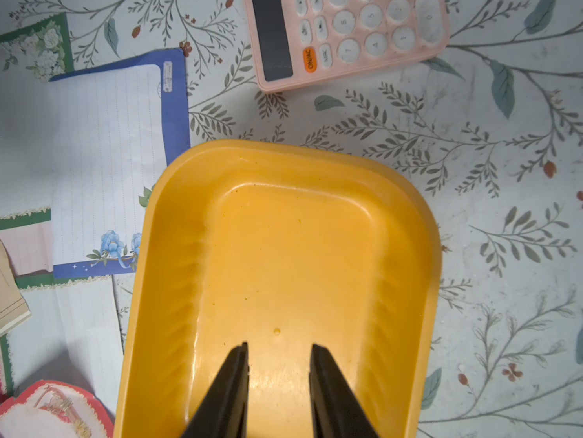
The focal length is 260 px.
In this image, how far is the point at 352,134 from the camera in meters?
0.205

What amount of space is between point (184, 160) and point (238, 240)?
0.248ft

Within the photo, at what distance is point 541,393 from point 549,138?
16.8 centimetres

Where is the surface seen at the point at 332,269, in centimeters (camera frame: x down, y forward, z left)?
(3.5, 20.1, -3.0)

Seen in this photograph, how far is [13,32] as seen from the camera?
23.0 cm

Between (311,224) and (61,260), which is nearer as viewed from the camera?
(311,224)

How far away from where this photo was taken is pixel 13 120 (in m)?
0.232

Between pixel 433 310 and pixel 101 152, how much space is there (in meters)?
0.271

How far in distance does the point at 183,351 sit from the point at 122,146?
0.545ft

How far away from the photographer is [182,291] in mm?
193

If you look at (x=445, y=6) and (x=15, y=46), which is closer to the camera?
(x=445, y=6)

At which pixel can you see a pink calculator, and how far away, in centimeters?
[345, 29], 18.9 centimeters

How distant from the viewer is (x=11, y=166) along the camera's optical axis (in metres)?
0.233

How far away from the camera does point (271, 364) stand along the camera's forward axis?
0.672 feet

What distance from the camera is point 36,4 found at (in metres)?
0.227

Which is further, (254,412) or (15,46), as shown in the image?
(15,46)

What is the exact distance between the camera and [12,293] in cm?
22.9

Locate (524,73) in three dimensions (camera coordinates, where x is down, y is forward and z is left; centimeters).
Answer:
(-9.7, 19.2, -16.6)
